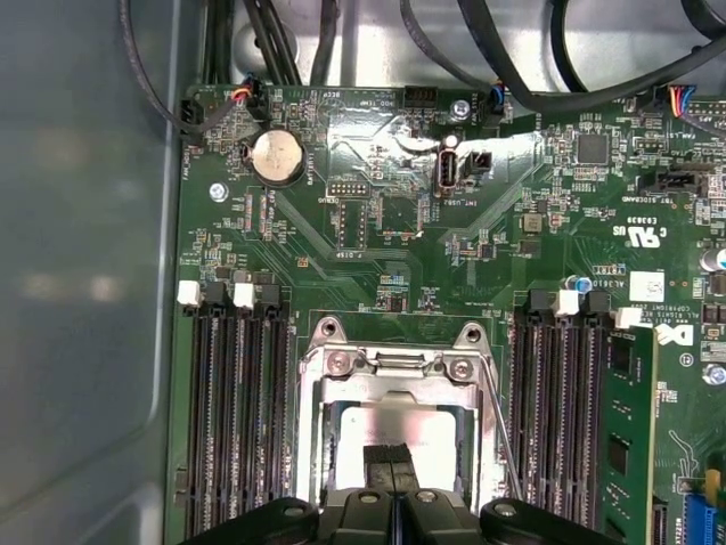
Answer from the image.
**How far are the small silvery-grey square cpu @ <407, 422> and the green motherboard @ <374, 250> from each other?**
Around 6.6cm, point to point.

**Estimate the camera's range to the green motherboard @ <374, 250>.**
Approximately 17.8cm.

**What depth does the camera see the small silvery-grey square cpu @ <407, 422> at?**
It's about 16.7cm away.

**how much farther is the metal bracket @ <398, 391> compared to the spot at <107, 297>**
The metal bracket @ <398, 391> is farther by 2.8cm.

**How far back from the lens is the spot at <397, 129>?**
About 17.9cm.

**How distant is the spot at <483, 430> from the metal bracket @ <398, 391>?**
Just about 3.6cm.

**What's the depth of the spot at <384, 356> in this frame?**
Roughly 17.1cm.

